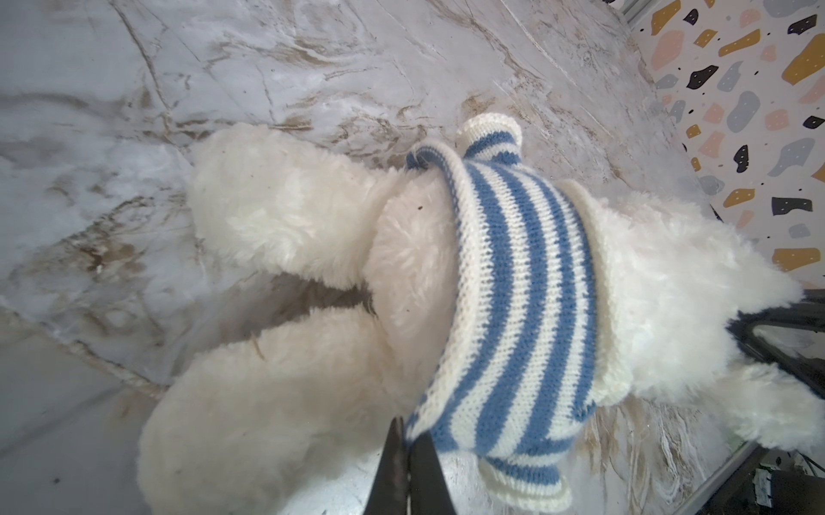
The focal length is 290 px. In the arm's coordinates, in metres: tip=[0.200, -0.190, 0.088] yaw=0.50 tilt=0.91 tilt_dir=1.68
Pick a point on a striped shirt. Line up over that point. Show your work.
Striped shirt: at (523, 286)
Going straight down, the gripper lands at: (376, 429)
Gap right in the picture ≈ 0.033 m
Gap up in the picture ≈ 0.045 m
Picture right, in the arm's axes = (cos(yaw), sin(yaw)) = (cos(0.50), sin(0.50)) = (0.878, 0.479)
Picture up, in the arm's axes = (-sin(yaw), cos(yaw)) = (-0.479, 0.878)
Move = gap right * picture right + gap up * picture up = 0.033 * (0.878, 0.479) + 0.045 * (-0.479, 0.878) = (0.007, 0.055) m
Goal = tip + move = (0.200, -0.190) + (0.007, 0.055) = (0.207, -0.135) m
Length of the move = sqrt(0.007^2 + 0.055^2) = 0.055 m
Lined up before moving (within 0.02 m)? 0.055 >= 0.02, so no
